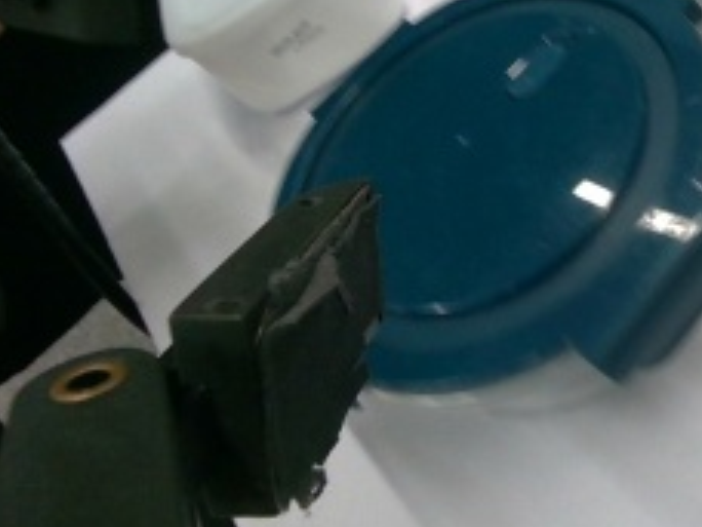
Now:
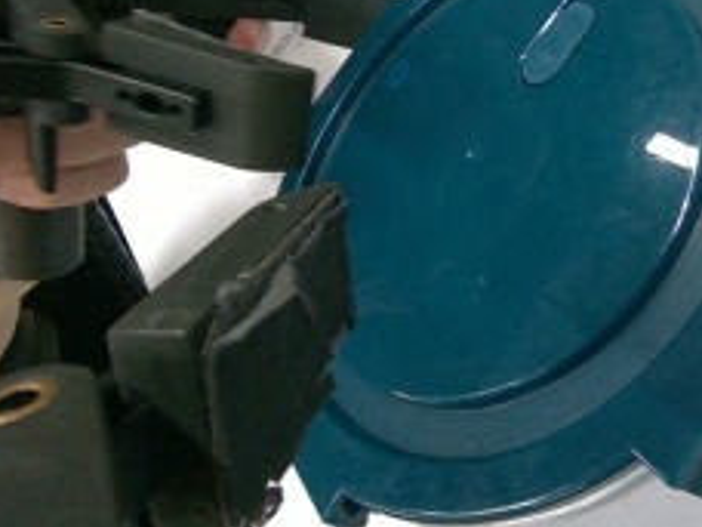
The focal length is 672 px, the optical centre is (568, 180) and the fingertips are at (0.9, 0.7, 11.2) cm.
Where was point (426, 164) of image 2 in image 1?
[426, 147]
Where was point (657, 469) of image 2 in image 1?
[577, 347]
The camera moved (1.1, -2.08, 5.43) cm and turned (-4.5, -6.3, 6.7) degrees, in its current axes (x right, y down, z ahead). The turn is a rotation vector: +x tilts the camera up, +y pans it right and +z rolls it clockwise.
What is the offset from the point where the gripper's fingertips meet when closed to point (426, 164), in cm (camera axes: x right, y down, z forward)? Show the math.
Same point in image 1: (426, 147)
Lens distortion: small
With the camera's turn undone = (426, 147) rotated by (4.5, 6.3, -6.7) degrees = (495, 107)
Parallax in x = 495 - 426 = 69 px
Pixels from centre = 495 - 568 = -73 px
Depth = (focal length * move right - pixels from centre * move ahead) / parallax = (672 * 1.1 - (-73) * 5.43) / 69 = (739.2 - (-396.39)) / 69 = 1135.59 / 69 = 16.5 cm
Right of the camera = (x - centre x) * depth / focal length = (426 - 568) * 16.5 / 672 = -3.5 cm
Down from the camera = (y - centre y) * depth / focal length = (164 - 180) * 16.5 / 672 = -0.4 cm
From the fingertips = (right, down, depth) - fingertips = (-3.5, -0.4, 16.5) - (0.9, 0.7, 11.2) = (-4.4, -1.1, 5.3) cm
If I closed now, would that point be between the fingertips? no
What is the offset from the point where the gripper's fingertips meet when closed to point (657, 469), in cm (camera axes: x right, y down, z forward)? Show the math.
Same point in image 1: (577, 347)
Lens distortion: small
With the camera's turn undone = (577, 347) rotated by (4.5, 6.3, -6.7) degrees = (667, 287)
Parallax in y = 287 - 469 = -182 px
Pixels from centre = 287 - 180 = 107 px
Depth = (focal length * move down - pixels from centre * move ahead) / parallax = (672 * (-2.08) - 107 * 5.43) / (-182) = (-1397.76 - 581.01) / (-182) = -1978.77 / (-182) = 10.9 cm
Right of the camera = (x - centre x) * depth / focal length = (657 - 568) * 10.9 / 672 = 1.4 cm
Down from the camera = (y - centre y) * depth / focal length = (469 - 180) * 10.9 / 672 = 4.7 cm
From the fingertips = (right, down, depth) - fingertips = (1.4, 4.7, 10.9) - (0.9, 0.7, 11.2) = (0.5, 4.0, -0.3) cm
If I closed now, would that point be between the fingertips? no
